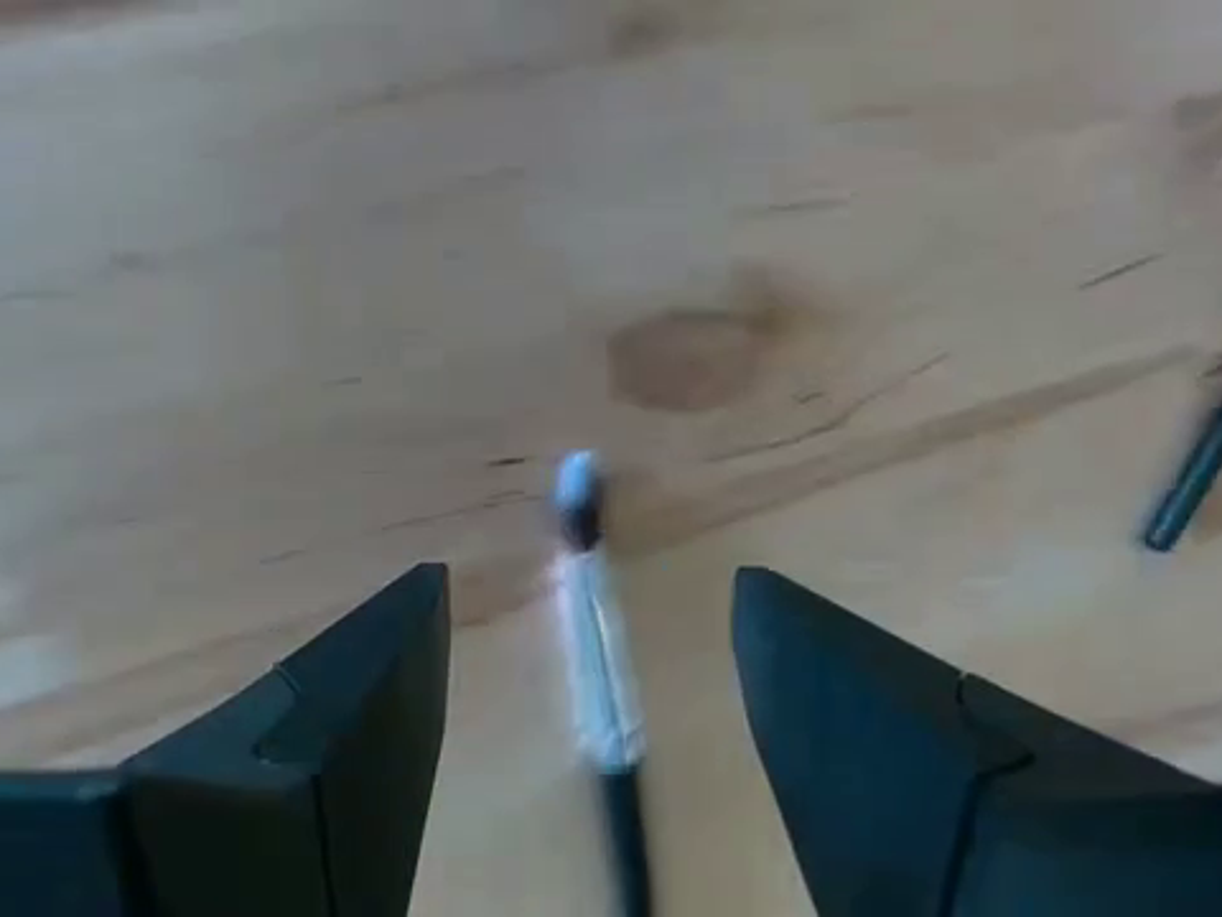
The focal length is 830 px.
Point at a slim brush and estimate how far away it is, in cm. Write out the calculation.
Location: (591, 635)
Opposite edges: (568, 691), (634, 680)
Span in the image = sqrt((634 - 568)^2 + (691 - 680)^2) = 67 px
True span ≈ 1.2 cm
Depth = focal length * true span / span in the image = 830 * 1.2 / 67 = 14.9 cm
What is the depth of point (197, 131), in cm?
10.8
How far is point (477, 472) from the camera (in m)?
0.13
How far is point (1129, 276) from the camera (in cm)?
14.2
